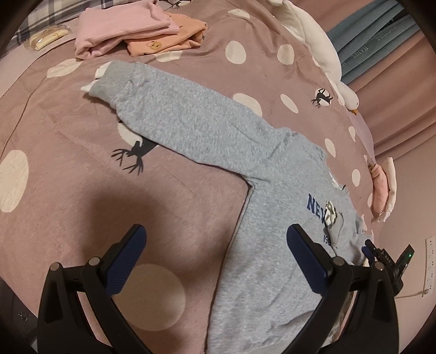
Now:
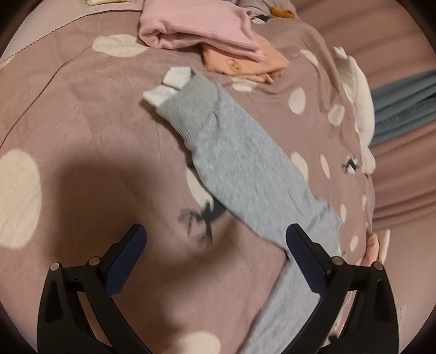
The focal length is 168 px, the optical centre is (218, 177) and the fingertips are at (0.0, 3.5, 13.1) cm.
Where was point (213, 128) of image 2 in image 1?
[130, 90]
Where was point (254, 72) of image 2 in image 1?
[174, 43]
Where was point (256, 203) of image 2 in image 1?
[185, 134]
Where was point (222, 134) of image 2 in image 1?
[139, 91]
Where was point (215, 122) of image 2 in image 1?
[131, 85]
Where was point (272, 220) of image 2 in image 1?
[211, 148]
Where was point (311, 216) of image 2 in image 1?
[272, 144]
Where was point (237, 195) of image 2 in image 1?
[161, 130]
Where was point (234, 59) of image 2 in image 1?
[153, 40]
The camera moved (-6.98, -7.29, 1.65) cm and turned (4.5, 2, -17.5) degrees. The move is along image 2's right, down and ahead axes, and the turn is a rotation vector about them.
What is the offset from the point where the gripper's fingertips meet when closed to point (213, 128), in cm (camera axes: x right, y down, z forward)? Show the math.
Match in image 1: (130, 90)
Lens distortion: too large to triangulate
Depth ≈ 14.6 cm
Right of the camera ≈ -0.5 cm
Down from the camera ≈ -4.4 cm
Offset = (right, down, depth) - fingertips = (-0.5, -4.4, 14.6) - (0.0, 3.5, 13.1) = (-0.5, -7.9, 1.5) cm
Between the fingers? no
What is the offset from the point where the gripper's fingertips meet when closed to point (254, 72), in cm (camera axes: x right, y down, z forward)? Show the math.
Match in image 1: (174, 43)
Lens distortion: too large to triangulate
Depth ≈ 22.2 cm
Right of the camera ≈ 5.6 cm
Down from the camera ≈ -16.7 cm
Offset = (right, down, depth) - fingertips = (5.6, -16.7, 22.2) - (0.0, 3.5, 13.1) = (5.6, -20.2, 9.1) cm
Between the fingers? no
